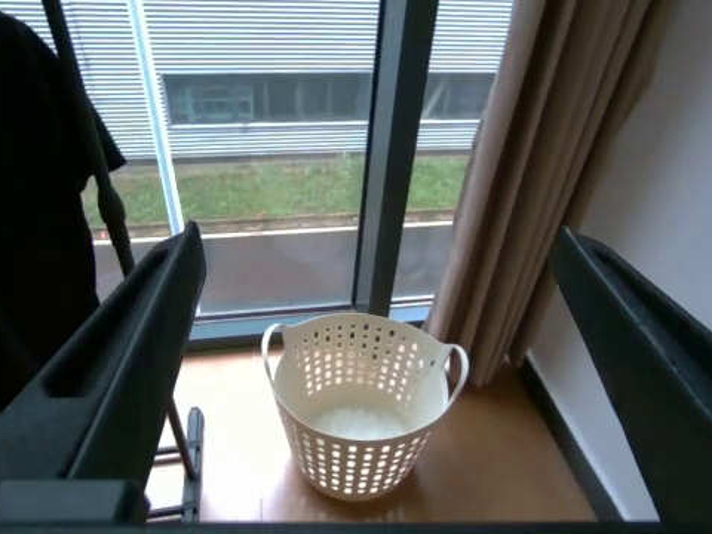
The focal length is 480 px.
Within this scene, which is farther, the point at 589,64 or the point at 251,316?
the point at 251,316

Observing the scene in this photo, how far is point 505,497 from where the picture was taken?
125.4 cm

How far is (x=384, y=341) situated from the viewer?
4.518 feet

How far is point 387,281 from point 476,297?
27.6cm

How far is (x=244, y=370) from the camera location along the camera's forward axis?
1482mm

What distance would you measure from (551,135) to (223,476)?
117.5cm

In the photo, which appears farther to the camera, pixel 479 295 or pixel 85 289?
pixel 479 295

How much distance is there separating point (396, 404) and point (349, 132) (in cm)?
78.2

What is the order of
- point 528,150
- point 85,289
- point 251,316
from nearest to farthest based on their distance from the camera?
1. point 85,289
2. point 528,150
3. point 251,316

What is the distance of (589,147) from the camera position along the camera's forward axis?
119.2 cm

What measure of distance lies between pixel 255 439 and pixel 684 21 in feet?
4.63

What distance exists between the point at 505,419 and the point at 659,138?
0.86 meters

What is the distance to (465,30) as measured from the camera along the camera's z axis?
3.474 feet

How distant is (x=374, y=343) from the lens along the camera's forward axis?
139.3 centimetres

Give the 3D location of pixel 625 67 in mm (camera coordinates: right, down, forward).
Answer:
(608, -452, 1090)

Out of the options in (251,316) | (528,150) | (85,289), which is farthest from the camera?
(251,316)

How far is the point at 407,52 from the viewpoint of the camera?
3.311 ft

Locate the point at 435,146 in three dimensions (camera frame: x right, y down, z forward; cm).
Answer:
(20.7, -31.9, 126.8)

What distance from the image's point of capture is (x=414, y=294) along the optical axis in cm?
169.8

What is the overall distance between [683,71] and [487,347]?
2.886 ft

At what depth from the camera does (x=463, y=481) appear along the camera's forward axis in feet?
4.19

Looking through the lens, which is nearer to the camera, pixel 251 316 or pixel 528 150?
pixel 528 150

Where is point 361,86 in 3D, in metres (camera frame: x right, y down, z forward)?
(0.011, -0.452, 1.197)
